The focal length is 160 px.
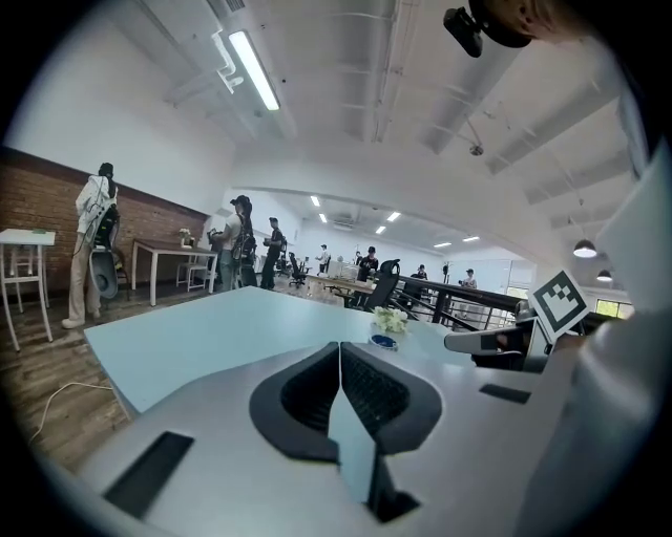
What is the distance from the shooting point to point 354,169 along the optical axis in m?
2.557

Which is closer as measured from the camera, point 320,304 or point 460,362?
point 460,362

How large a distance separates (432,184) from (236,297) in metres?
3.332

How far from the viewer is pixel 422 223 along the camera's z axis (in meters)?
4.598

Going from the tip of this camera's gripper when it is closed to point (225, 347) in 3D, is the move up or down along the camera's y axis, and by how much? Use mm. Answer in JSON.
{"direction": "down", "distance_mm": 130}

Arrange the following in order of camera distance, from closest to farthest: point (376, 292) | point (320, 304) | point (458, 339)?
point (458, 339)
point (320, 304)
point (376, 292)

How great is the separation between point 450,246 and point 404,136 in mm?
3931

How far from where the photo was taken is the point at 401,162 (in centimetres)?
248.8

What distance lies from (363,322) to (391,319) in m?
0.121

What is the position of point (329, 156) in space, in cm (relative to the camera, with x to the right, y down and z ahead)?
(-13.2, -204.1, 257.8)

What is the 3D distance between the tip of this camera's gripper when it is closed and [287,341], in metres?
0.359

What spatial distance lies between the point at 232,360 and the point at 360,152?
329.9 cm

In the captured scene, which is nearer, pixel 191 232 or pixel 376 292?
pixel 376 292

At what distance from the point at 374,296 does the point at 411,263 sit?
152.99 inches

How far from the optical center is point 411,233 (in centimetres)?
473.4

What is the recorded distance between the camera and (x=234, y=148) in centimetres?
259.4

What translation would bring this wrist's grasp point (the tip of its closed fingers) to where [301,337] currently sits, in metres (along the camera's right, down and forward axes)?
(-0.111, 0.157, 0.336)

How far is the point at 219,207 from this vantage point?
2.755 m

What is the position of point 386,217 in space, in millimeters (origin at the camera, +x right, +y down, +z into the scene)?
(1606, -1579, 4789)

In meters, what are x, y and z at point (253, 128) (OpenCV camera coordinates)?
(-1.616, -2.720, 2.296)

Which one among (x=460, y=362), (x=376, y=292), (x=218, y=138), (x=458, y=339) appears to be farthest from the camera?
(x=218, y=138)

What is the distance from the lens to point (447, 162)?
242.6 cm

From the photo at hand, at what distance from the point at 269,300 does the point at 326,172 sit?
265.6 cm

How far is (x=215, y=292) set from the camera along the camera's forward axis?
2.428 m

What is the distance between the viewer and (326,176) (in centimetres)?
259.8

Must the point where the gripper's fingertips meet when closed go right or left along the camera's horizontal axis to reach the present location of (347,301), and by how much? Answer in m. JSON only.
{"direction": "right", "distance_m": 0.114}

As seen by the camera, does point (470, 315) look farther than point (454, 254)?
No
